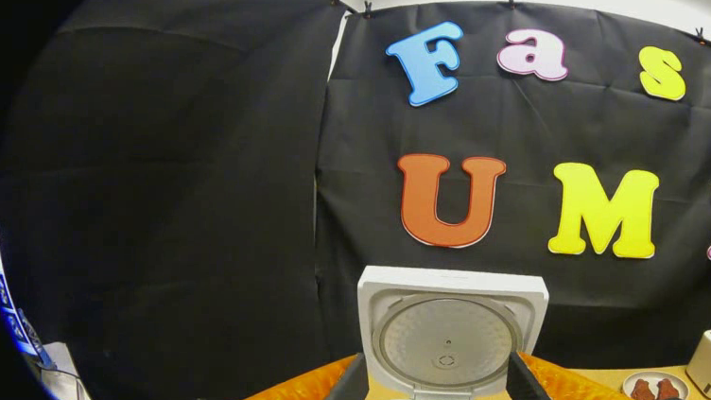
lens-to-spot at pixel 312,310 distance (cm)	93.8
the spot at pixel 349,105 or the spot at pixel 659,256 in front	spot at pixel 659,256
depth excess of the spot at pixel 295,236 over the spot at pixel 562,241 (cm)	24.5
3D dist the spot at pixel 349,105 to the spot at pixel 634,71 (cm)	94.7
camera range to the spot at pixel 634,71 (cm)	54.8
